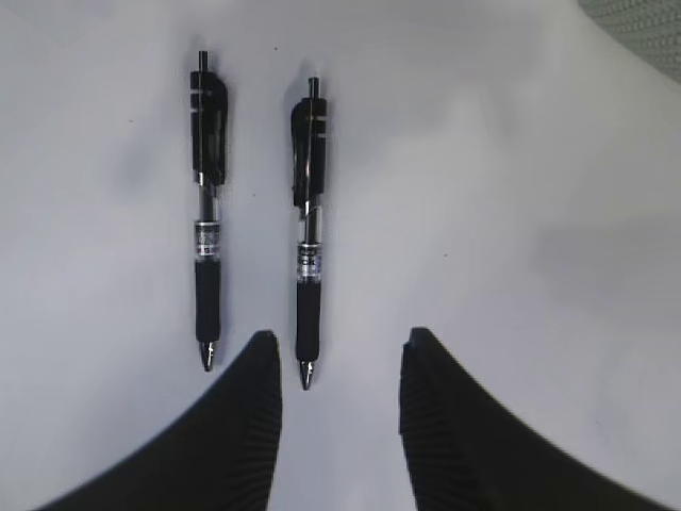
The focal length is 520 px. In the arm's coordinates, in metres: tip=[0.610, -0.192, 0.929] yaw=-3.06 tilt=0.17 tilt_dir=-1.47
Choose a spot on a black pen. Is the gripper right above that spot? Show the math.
Black pen: pixel (309, 116)
Where the gripper would land: (332, 218)
Gap right in the picture: about -0.010 m
Gap up in the picture: about 0.048 m
Picture right, in the arm's axes = (cos(yaw), sin(yaw)) = (cos(-3.06), sin(-3.06)) = (-0.997, -0.082)
Picture up, in the arm's axes = (-sin(yaw), cos(yaw)) = (0.082, -0.997)
Move = gap right * picture right + gap up * picture up = -0.010 * (-0.997, -0.082) + 0.048 * (0.082, -0.997) = (0.014, -0.047) m
Goal = tip + move = (0.610, -0.192) + (0.014, -0.047) = (0.624, -0.239) m
Distance to move = sqrt(0.014^2 + (-0.047)^2) = 0.049 m
Lined up (within 0.02 m)? 0.049 >= 0.02, so no
